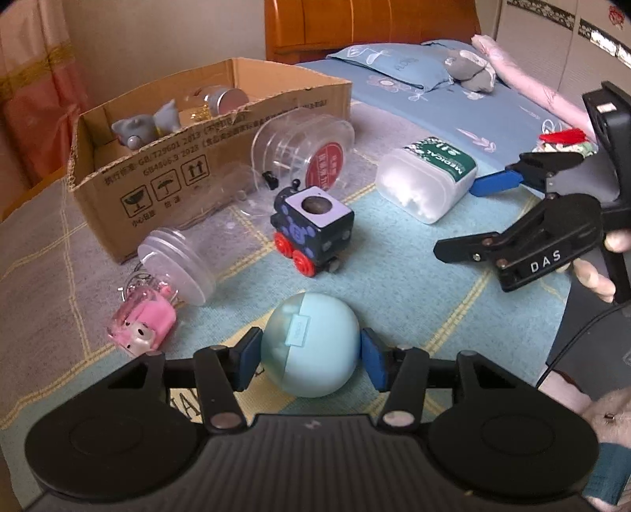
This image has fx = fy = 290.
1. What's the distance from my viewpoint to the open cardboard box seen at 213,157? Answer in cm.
19.2
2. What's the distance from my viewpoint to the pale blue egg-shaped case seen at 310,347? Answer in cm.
13.0
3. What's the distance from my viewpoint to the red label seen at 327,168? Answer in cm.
20.6
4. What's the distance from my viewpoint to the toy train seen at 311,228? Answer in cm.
15.3
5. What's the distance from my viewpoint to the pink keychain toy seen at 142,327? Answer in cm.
13.8
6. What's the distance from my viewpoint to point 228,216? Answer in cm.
22.3
